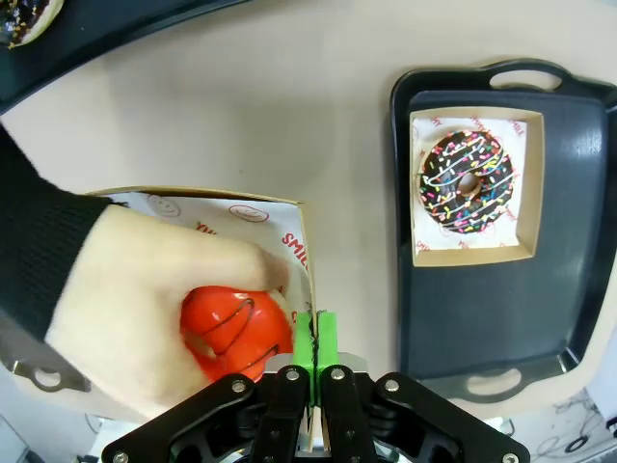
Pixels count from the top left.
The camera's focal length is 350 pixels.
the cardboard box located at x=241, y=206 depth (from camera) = 14.7 centimeters.
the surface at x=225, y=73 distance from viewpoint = 29.6 centimeters.
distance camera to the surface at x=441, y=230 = 31.4 centimeters.
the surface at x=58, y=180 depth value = 34.7 centimeters.
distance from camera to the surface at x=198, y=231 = 15.5 centimeters.
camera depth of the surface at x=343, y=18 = 27.0 centimeters.
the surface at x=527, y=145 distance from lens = 28.2 centimeters.
